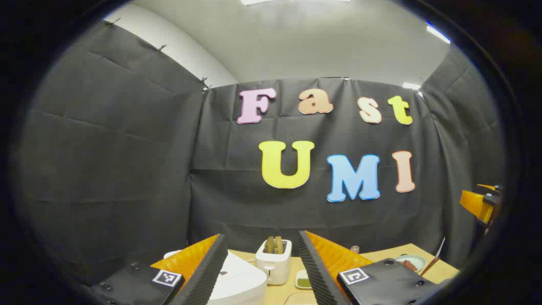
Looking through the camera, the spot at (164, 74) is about 87.7 cm away.
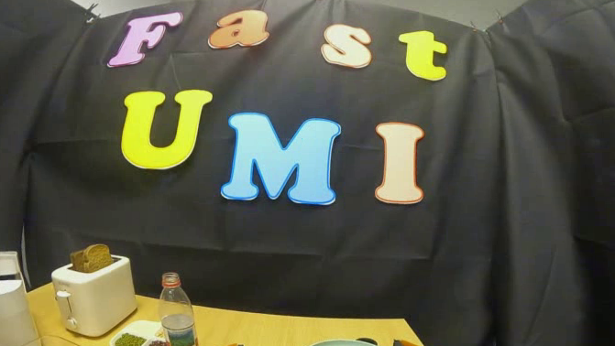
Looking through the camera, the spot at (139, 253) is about 90.0 cm away.
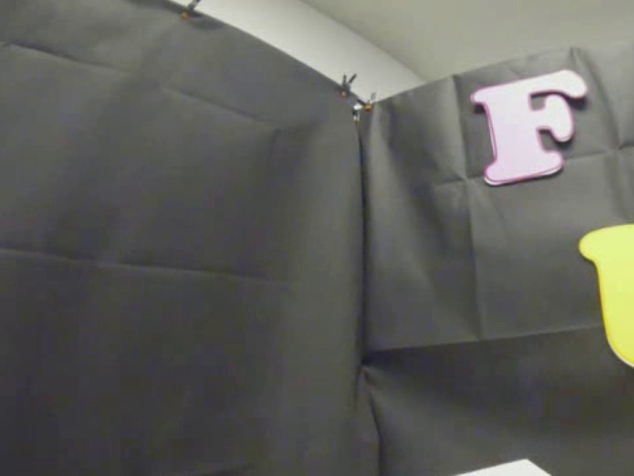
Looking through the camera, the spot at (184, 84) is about 86.5 cm away.
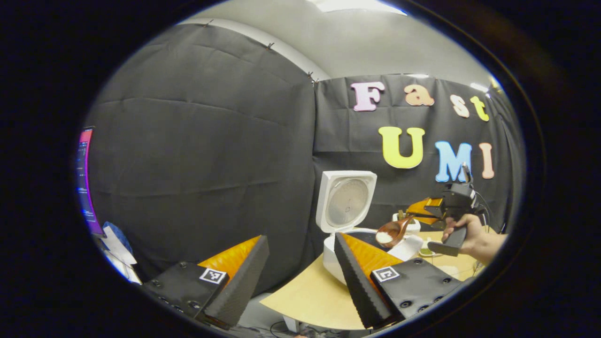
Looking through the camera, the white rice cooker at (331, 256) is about 44.0 cm away.
